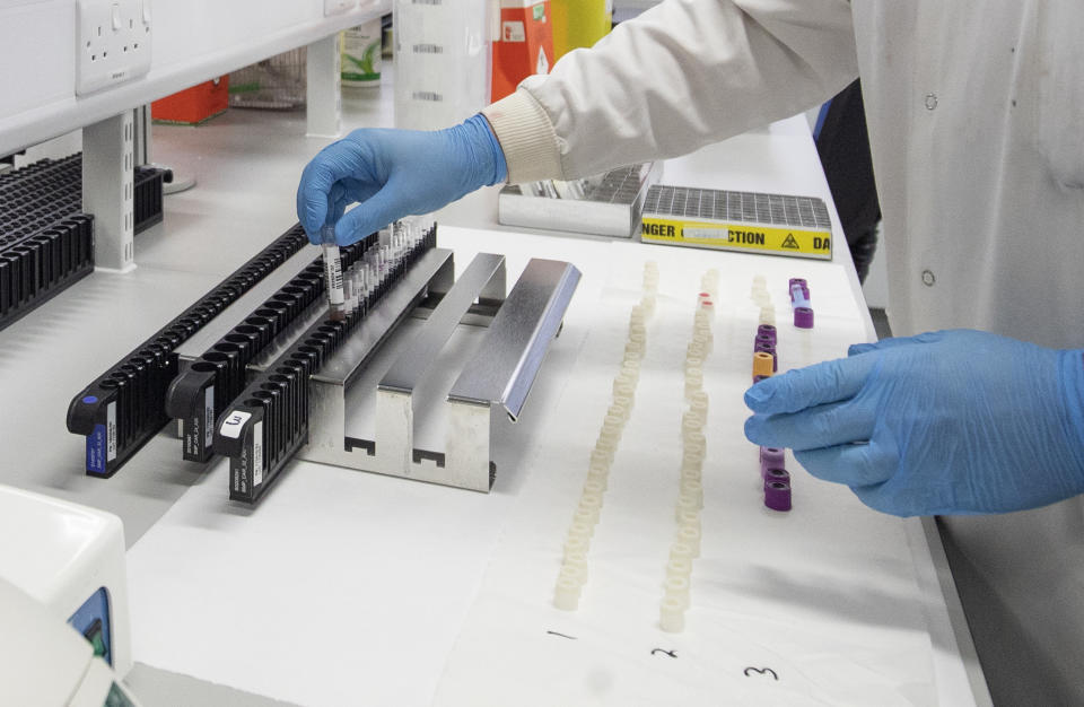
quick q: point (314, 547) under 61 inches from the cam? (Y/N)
Y

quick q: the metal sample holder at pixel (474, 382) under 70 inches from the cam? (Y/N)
Y

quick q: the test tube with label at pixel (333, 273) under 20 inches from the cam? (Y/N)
N

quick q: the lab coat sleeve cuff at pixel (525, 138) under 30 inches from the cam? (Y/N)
N

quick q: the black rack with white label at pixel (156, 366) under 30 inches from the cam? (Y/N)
N

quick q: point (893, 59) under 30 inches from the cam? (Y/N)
N

